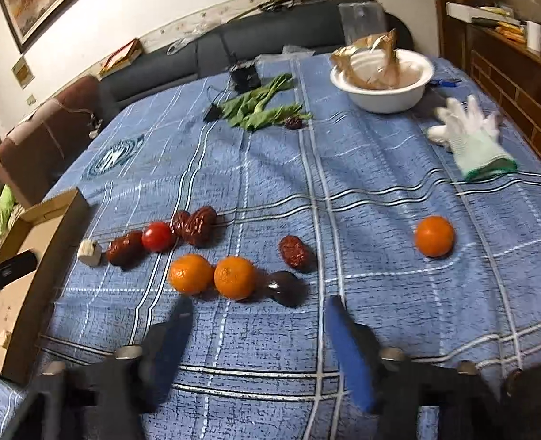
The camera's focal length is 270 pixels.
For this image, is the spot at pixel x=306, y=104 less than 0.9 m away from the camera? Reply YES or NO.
YES.
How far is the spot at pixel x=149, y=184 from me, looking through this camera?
34.4 cm.
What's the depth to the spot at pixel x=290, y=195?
26.0 cm.
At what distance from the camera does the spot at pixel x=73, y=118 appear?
135.6 cm.
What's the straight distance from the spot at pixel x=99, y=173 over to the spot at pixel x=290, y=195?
39.9 cm.
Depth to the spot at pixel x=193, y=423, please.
13.8 cm.
